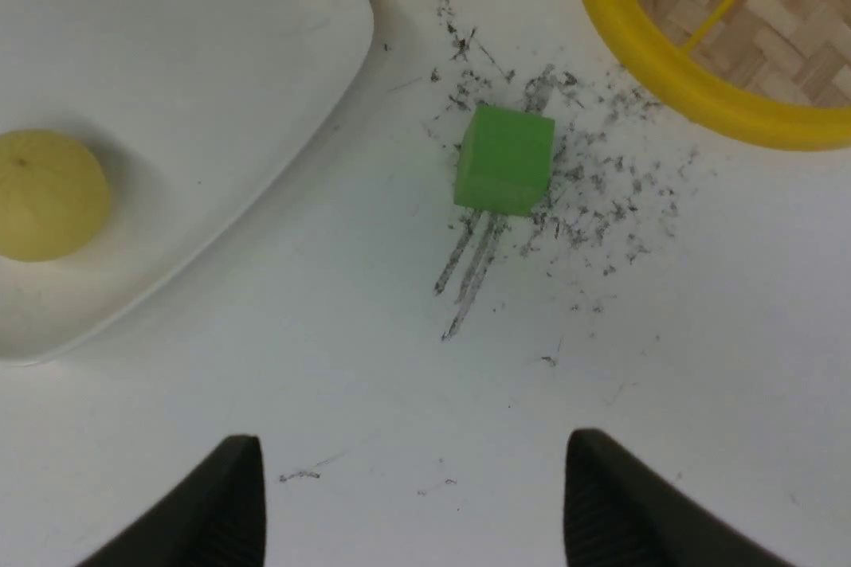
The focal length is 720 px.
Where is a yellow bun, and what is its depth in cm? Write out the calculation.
Location: (31, 195)
Edge pixels: (11, 131), (54, 260)
Span in the image = sqrt((54 - 11)^2 + (260 - 131)^2) = 136 px
Real span ≈ 5.3 cm
Depth = focal length * real span / span in the image = 720 * 5.3 / 136 = 28.1 cm
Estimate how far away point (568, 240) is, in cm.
34.2
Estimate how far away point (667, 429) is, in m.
0.323
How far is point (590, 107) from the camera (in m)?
0.361
